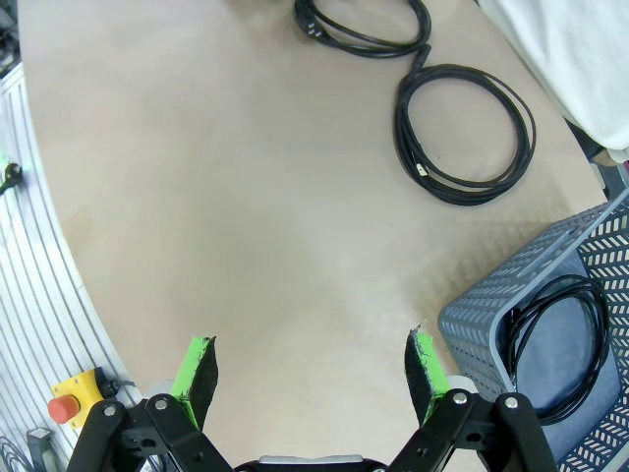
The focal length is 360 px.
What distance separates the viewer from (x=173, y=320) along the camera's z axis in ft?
1.065

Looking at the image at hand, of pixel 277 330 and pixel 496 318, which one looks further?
pixel 277 330

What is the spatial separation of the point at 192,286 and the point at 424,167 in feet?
0.837

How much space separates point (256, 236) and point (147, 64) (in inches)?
9.79

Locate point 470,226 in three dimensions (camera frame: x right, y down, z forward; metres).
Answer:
(0.161, -0.019, 0.343)

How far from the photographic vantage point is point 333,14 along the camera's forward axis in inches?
14.24

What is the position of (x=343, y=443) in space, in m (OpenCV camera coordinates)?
(0.029, 0.200, 0.318)

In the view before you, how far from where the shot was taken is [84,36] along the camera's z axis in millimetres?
351

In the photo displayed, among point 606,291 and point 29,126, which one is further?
point 29,126

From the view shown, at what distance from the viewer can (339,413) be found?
0.321 meters

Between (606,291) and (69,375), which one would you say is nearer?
(606,291)

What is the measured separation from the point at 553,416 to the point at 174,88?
1.880ft

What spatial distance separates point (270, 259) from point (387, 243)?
11.3 centimetres

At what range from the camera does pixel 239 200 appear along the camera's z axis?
338 millimetres

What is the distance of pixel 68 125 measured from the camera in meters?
0.339

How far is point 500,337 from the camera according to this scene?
32.8 cm

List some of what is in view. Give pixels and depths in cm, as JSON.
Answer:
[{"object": "basket", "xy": [482, 315], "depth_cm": 23.5}, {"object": "red stop button", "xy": [62, 405], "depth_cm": 35.2}]

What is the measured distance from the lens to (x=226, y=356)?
32.3 cm
